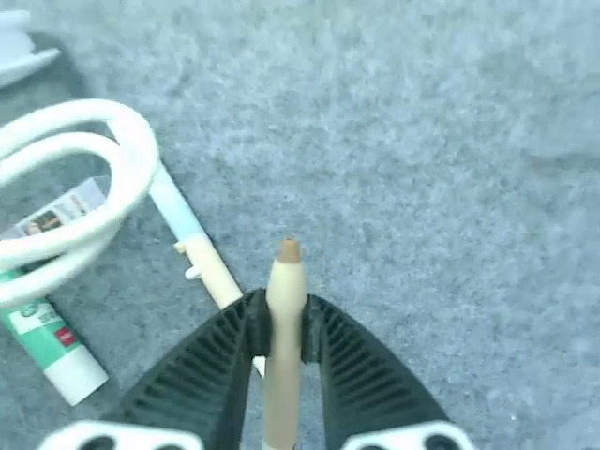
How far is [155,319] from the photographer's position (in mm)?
203

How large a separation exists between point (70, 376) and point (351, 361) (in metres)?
0.161

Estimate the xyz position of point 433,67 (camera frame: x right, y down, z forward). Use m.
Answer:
(0.049, -0.063, 0.169)

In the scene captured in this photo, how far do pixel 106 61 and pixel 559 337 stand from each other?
0.751 feet

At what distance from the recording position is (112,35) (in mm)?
183

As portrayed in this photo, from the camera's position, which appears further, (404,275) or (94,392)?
(94,392)

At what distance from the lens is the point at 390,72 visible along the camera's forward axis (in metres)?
0.171

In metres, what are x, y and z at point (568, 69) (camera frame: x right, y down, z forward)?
(0.099, -0.060, 0.163)

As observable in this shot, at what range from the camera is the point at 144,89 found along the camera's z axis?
0.185m

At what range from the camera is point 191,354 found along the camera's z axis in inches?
3.80

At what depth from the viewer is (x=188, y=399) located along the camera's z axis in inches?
3.30

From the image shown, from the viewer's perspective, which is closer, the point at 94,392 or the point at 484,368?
the point at 484,368

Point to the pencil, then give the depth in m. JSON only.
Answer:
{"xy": [285, 281], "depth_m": 0.120}

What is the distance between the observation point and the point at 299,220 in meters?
0.187

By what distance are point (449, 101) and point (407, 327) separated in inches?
3.86

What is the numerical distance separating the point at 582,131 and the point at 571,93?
0.016 meters

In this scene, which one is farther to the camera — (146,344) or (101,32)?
(146,344)

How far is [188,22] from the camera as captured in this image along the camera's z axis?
177 mm
